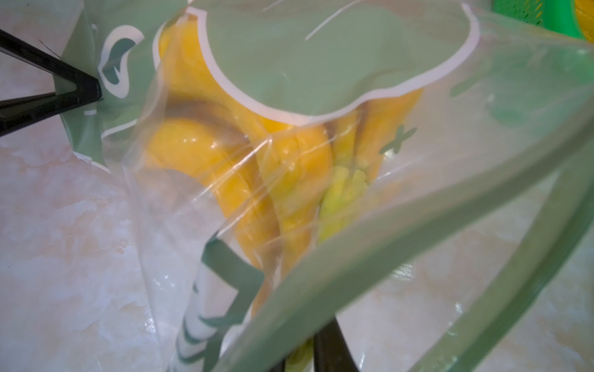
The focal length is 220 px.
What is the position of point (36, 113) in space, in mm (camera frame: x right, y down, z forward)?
(-157, -40, 130)

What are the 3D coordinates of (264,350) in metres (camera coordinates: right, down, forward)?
(-0.010, 0.044, 0.065)

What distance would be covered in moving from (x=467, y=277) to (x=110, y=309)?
311 mm

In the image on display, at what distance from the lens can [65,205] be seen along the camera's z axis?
0.670ft

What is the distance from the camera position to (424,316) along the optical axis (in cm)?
19.3

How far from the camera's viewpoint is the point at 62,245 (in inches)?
7.79

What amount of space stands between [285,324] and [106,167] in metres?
0.23

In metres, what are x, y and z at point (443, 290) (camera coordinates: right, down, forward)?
(0.128, 0.085, 0.197)

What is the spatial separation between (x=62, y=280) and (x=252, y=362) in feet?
0.77

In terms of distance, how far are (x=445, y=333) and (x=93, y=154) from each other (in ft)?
1.14

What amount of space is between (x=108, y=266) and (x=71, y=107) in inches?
4.97

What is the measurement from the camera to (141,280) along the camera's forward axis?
0.19 metres

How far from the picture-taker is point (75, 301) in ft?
0.62

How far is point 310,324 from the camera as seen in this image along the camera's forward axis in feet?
0.26

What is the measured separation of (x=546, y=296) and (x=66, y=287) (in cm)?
41.8

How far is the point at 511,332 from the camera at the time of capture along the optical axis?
19.2 cm

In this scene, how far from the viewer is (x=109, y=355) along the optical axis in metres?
0.18

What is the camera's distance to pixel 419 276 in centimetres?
19.9
